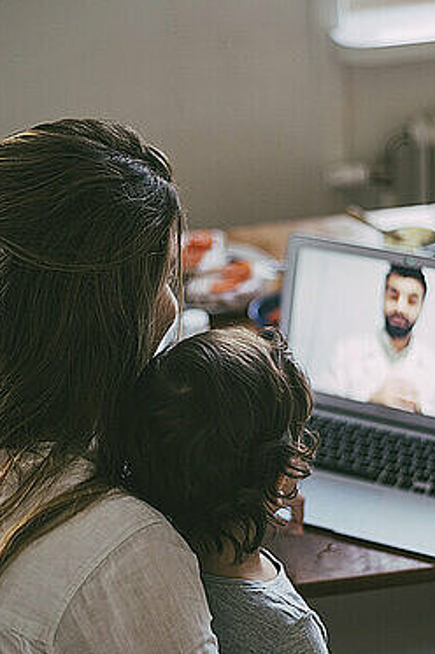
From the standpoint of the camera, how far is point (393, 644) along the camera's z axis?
233 centimetres

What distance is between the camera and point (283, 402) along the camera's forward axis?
124 cm

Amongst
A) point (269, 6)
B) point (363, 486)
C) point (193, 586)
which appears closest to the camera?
point (193, 586)

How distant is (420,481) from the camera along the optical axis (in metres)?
1.65

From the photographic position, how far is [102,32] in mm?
2711

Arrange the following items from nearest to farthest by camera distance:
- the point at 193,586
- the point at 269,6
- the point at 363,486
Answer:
the point at 193,586 < the point at 363,486 < the point at 269,6

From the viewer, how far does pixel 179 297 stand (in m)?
1.38

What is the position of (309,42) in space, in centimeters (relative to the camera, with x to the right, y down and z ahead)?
(20, -61, 277)

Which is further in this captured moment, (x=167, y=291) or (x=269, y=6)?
(x=269, y=6)

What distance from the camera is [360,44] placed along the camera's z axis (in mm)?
2714

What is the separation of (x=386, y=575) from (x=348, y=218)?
3.15 ft

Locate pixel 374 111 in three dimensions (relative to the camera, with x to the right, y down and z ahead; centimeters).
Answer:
(35, -48, 285)

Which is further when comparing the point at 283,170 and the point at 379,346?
the point at 283,170

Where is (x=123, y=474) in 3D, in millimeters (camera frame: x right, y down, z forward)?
(-90, 142, 1236)

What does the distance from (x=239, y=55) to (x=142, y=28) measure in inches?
8.4

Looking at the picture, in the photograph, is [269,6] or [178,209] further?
[269,6]

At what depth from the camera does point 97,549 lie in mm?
1082

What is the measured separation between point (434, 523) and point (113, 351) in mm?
582

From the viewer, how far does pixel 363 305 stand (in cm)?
177

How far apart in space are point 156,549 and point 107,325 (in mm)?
209

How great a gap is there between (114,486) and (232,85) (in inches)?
70.2

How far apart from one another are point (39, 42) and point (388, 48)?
2.42 ft

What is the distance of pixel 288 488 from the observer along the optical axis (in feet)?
4.25
